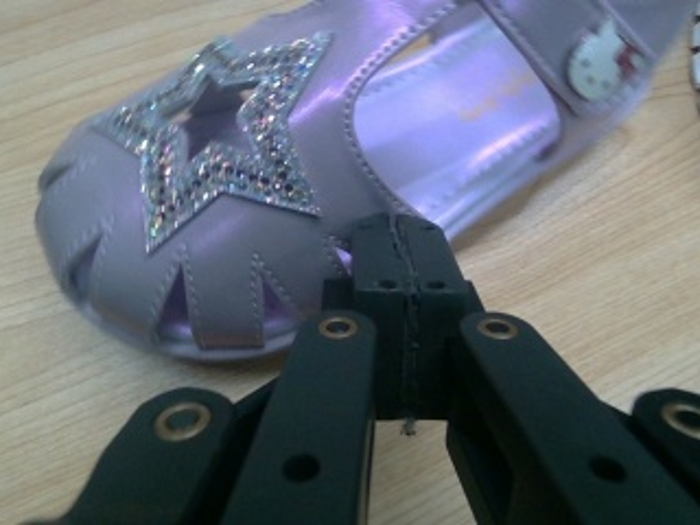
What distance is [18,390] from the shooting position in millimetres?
116

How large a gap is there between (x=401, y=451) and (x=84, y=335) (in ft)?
0.282

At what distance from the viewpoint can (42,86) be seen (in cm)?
14.1

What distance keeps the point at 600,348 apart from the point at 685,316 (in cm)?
3.2

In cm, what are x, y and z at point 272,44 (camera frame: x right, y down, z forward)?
(-1.8, -5.1, 11.2)

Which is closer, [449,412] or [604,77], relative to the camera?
[449,412]

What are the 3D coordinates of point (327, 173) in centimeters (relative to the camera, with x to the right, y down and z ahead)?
(-0.5, -2.0, 10.8)

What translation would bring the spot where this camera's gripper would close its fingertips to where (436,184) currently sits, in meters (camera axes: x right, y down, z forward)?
(0.010, -0.022, 0.008)

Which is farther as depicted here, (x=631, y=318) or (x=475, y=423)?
(x=631, y=318)

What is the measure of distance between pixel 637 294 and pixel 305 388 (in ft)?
0.400

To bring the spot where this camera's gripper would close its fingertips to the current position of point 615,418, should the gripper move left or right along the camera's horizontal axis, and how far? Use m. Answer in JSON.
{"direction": "right", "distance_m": 0.020}

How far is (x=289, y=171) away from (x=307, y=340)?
0.151ft

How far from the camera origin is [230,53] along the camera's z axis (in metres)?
0.113

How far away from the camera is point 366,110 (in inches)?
4.36

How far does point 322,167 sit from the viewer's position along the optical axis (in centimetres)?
10.8

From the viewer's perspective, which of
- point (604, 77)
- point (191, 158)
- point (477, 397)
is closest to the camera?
point (477, 397)

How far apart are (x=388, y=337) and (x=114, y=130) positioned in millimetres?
79

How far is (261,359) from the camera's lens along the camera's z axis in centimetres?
11.5

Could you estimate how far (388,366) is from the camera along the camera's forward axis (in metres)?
0.083

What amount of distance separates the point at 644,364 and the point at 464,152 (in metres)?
0.082

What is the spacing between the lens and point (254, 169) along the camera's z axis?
0.105 meters

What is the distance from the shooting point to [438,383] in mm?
84

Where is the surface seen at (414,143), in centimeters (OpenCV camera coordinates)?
(1.6, -2.9, 11.6)

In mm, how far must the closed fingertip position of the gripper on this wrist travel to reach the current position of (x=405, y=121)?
36

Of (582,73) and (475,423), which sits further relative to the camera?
(582,73)

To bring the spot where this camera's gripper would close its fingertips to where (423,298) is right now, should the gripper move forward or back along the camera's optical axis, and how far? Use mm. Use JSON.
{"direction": "back", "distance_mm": 30}

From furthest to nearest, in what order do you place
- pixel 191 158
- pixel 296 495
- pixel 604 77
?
pixel 604 77 > pixel 191 158 > pixel 296 495
